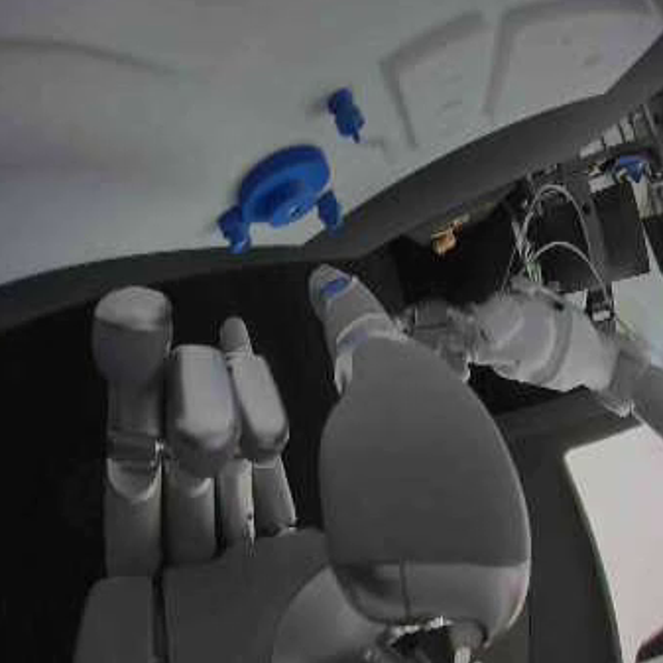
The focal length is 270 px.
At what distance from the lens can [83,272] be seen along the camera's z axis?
121 millimetres

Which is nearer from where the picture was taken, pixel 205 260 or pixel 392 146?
pixel 392 146

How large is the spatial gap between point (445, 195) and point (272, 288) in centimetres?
66.0

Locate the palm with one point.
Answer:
[254, 557]

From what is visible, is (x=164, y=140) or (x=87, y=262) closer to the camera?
(x=164, y=140)

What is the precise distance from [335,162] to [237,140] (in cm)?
8.4

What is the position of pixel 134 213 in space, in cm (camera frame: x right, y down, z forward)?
(-9.7, -5.2, 10.7)

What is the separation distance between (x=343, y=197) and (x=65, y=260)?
227mm

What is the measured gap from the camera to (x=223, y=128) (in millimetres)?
97

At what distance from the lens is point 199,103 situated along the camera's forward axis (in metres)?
0.08

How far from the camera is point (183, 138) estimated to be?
0.290 ft

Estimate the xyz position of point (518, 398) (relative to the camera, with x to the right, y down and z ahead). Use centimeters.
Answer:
(194.3, 47.8, 234.1)

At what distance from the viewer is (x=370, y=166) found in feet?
0.68

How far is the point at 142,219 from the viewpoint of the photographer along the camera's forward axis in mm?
114

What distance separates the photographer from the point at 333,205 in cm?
21.5

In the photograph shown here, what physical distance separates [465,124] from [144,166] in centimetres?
22.1

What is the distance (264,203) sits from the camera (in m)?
0.15

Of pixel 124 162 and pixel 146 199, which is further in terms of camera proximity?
pixel 146 199
